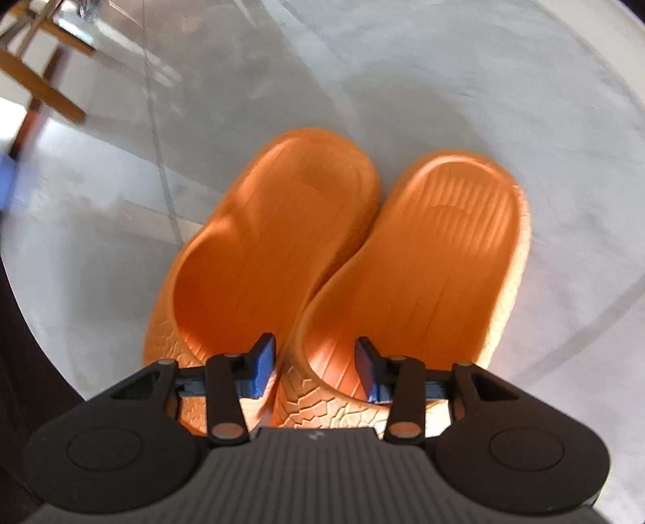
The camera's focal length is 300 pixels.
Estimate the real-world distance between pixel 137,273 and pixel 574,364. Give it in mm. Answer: roughly 495 millimetres
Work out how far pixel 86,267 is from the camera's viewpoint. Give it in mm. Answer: roughly 409 millimetres
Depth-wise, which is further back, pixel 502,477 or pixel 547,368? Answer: pixel 547,368
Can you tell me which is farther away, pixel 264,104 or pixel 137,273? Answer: pixel 137,273
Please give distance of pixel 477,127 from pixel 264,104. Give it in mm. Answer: roughly 222 millimetres
